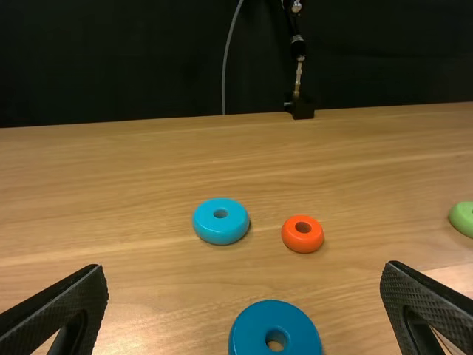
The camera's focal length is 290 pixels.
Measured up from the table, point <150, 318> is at 0.0 inches.
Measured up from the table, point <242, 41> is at 5.1 inches.
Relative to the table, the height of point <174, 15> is 7.1 inches.
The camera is 8.8 inches above the table.
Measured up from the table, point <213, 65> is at 3.2 inches.
